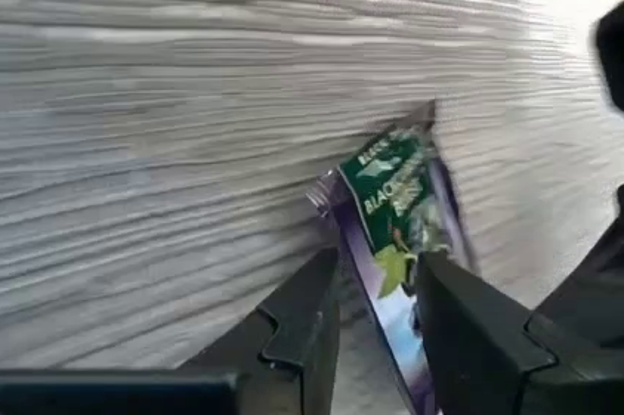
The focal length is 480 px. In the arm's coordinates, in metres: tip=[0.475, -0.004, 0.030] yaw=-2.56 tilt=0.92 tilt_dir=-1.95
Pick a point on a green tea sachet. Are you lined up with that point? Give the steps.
Green tea sachet: at (394, 210)
Going straight down, the gripper lands at: (358, 274)
Offset right in the picture ~ 0.015 m
Offset up in the picture ~ 0.017 m
Picture right, in the arm's axes = (cos(yaw), sin(yaw)) = (cos(-2.56), sin(-2.56)) = (-0.836, -0.549)
Picture up, in the arm's axes = (-sin(yaw), cos(yaw)) = (0.549, -0.836)
Move = offset right * picture right + offset up * picture up = 0.015 * (-0.836, -0.549) + 0.017 * (0.549, -0.836) = (-0.003, -0.022) m
Goal = tip + move = (0.475, -0.004) + (-0.003, -0.022) = (0.472, -0.026) m
Distance to move = sqrt((-0.003)**2 + (-0.022)**2) = 0.022 m
Lined up (within 0.02 m)? 0.022 >= 0.02, so no
